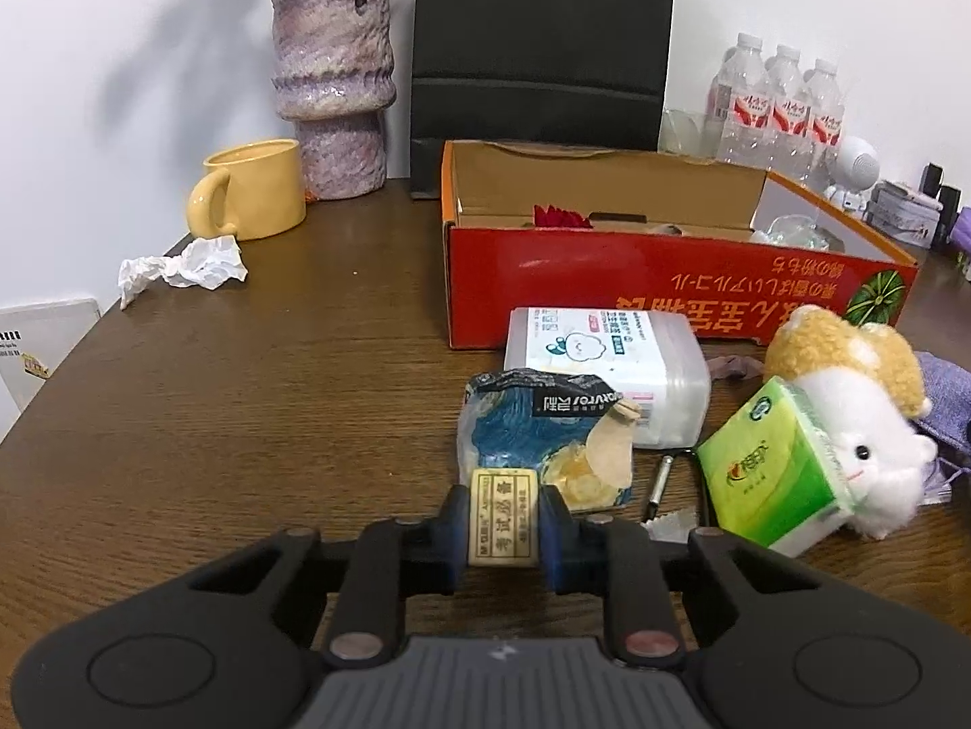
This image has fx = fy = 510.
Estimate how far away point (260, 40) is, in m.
0.469
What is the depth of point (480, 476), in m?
0.146
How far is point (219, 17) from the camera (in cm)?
44.0
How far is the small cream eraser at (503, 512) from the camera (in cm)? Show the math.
Real span ≈ 2.9 cm
Opposite edges: (502, 566), (505, 468)
Apparent span = sqrt((505 - 502)^2 + (566 - 468)^2) = 98 px
Distance = focal length * real span / apparent span = 510 * 2.9 / 98 = 15.1 cm
